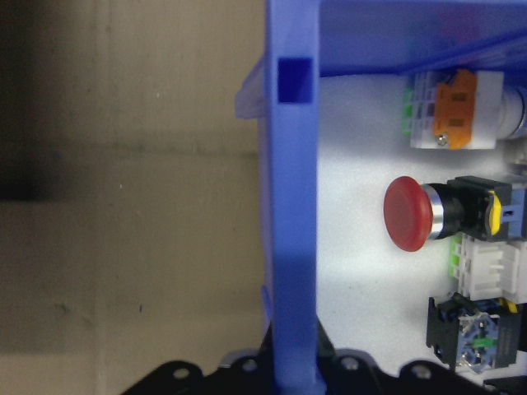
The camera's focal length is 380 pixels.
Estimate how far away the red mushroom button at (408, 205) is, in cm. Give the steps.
True span ≈ 4.7 cm
Endpoints: (408, 177), (408, 251)
Span in the image = 251 - 177 = 74 px
Depth = focal length * true span / span in the image = 380 * 4.7 / 74 = 24.1 cm
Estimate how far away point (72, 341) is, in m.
0.299
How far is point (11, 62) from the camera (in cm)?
26.4
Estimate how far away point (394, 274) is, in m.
0.271
